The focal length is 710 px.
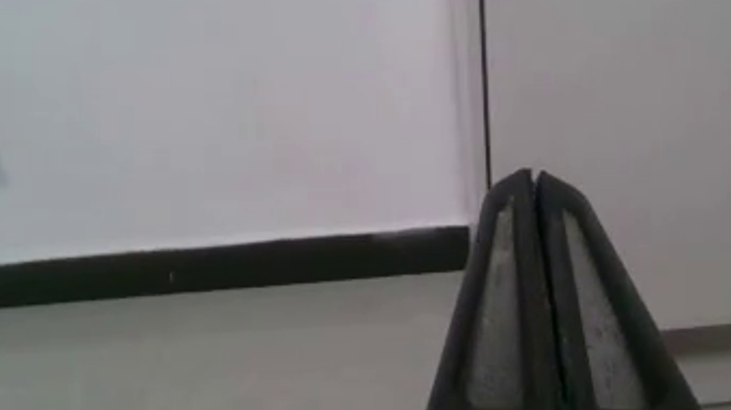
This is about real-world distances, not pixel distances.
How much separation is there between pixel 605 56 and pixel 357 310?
42.9cm

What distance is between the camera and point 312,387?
0.70m

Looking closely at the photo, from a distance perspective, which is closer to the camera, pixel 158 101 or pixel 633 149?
pixel 633 149

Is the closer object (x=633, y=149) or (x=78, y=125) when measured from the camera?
(x=633, y=149)

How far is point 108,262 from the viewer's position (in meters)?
0.79

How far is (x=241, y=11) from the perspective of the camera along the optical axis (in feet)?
2.13

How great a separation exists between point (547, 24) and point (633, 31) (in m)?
0.05

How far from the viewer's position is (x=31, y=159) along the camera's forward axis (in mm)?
739

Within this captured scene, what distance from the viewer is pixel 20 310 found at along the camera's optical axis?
0.83 meters

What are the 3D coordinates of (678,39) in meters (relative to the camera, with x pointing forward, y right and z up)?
(0.404, 0.190, 0.102)

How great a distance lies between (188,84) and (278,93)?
8.2cm

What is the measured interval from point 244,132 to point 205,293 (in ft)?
0.67

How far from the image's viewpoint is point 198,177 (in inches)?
29.16

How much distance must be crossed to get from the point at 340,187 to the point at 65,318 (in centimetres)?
33.8

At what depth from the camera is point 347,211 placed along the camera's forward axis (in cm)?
75.5

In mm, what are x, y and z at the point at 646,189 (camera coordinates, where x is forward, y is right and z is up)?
(468, 196, 11)

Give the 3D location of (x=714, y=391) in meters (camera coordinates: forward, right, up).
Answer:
(0.622, 0.333, -0.180)

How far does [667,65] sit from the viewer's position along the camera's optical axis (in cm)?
41.4

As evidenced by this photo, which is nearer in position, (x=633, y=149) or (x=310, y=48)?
(x=633, y=149)

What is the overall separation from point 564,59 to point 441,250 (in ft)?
1.25

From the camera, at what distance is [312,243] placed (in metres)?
0.77
